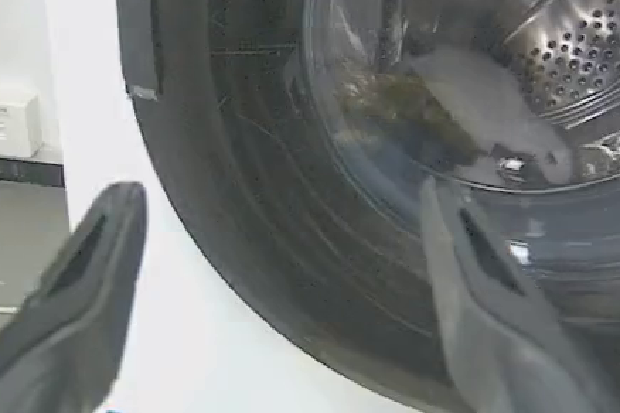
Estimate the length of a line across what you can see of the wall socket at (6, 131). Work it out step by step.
True size ≈ 11.5 cm
Endpoints: (5, 87), (8, 157)
Size in pixels = √((8 − 5)² + (157 − 87)²) = 70 px
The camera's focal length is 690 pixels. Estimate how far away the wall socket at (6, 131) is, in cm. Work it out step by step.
Depth = focal length × true size ÷ size in pixels = 690 × 11.5 ÷ 70 = 113.4 cm
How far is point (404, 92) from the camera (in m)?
0.43
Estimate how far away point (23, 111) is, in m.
1.08
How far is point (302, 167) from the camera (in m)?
0.41
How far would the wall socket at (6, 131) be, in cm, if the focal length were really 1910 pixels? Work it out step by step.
Depth = focal length × true size ÷ size in pixels = 1910 × 11.5 ÷ 70 = 313.8 cm
